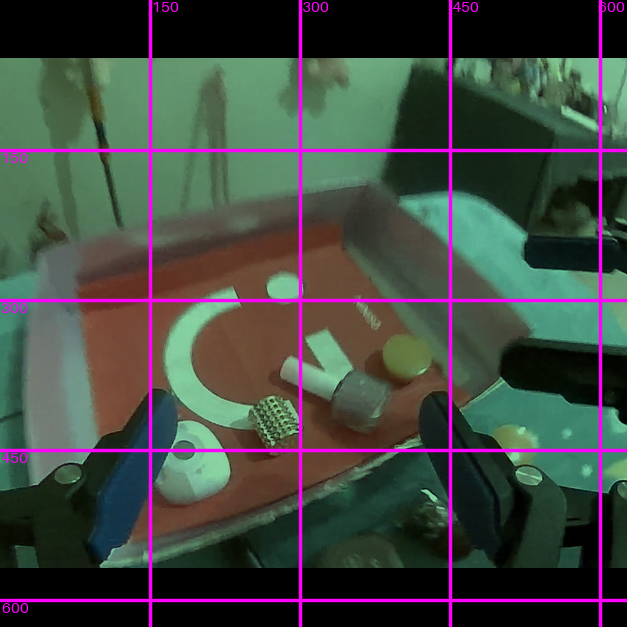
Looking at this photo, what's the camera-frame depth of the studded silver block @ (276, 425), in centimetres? 22.4
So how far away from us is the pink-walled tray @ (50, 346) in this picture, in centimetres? 22.3
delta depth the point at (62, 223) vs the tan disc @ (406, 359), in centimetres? 78.5
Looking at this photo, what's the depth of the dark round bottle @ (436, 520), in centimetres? 19.1
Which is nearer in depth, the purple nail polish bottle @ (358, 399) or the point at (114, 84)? purple nail polish bottle @ (358, 399)
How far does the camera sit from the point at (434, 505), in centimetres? 19.7
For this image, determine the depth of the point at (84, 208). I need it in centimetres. 107.5
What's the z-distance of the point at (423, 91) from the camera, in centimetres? 125.4
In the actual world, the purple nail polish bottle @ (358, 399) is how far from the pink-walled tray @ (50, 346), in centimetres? 21.7
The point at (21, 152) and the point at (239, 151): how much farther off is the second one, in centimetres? 39.4
